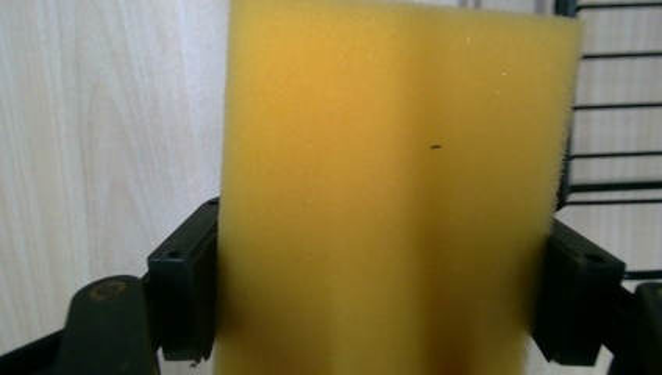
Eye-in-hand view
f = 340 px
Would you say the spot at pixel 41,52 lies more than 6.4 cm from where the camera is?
Yes
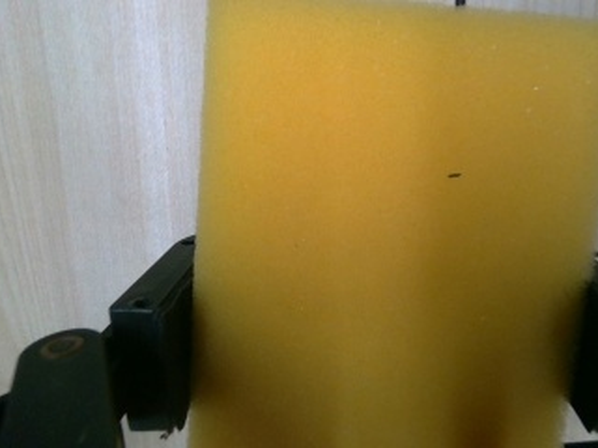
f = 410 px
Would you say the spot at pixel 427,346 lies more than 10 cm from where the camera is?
No
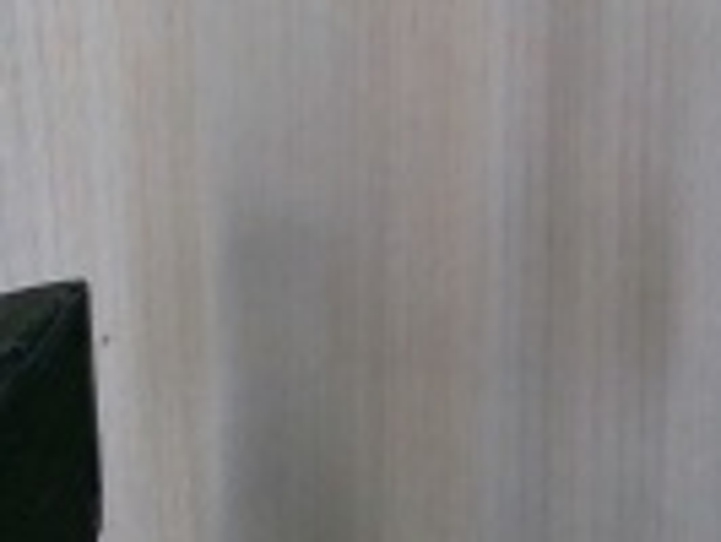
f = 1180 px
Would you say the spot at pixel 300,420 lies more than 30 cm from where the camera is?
No
